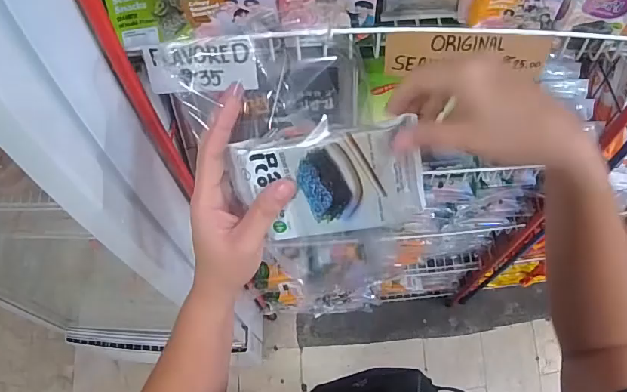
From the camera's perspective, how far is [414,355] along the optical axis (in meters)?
1.438

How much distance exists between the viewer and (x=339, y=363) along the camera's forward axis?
4.813 ft

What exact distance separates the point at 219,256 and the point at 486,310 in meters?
1.355

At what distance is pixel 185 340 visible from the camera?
1.236ft

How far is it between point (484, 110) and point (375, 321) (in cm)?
133.0

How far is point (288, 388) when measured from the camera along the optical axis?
4.624 feet

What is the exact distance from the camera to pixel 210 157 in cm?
33.9

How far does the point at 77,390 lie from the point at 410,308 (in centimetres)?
119.5

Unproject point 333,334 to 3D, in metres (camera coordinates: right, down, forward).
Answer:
(0.068, 0.457, 1.491)

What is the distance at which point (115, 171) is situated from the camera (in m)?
0.433

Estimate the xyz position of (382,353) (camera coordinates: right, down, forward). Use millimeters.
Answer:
(229, 520, 1464)

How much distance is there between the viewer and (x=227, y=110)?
33.7cm

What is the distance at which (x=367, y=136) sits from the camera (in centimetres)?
32.7

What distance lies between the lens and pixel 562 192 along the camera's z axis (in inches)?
11.24

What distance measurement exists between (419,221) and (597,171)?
658 millimetres

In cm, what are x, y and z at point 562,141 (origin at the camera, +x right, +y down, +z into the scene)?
(15.5, -3.1, 25.8)
